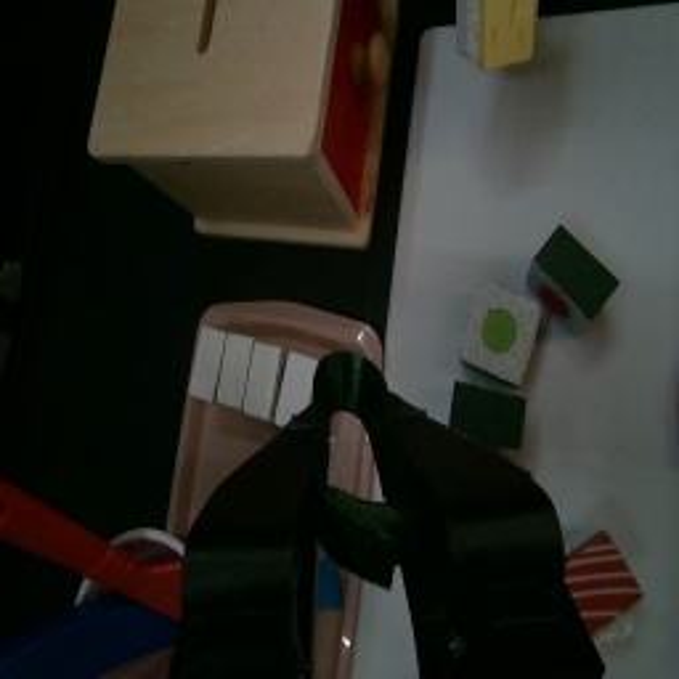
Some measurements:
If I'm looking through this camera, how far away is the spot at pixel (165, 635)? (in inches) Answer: 8.1 in
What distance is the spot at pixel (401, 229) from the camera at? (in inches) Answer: 10.7 in
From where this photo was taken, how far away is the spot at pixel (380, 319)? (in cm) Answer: 27.2 cm
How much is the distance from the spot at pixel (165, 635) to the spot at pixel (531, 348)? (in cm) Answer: 21.8 cm
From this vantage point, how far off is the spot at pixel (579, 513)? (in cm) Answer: 22.1 cm
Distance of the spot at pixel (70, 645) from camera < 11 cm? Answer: Nope
